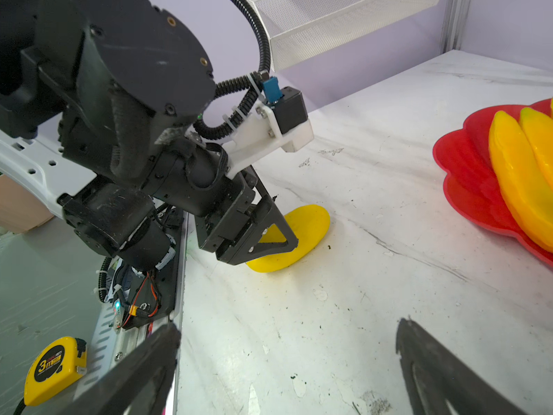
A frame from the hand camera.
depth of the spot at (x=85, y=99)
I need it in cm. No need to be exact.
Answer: 11
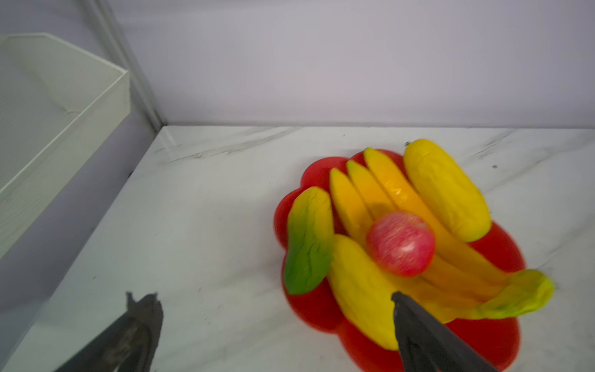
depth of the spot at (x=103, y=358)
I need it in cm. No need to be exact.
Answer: 6
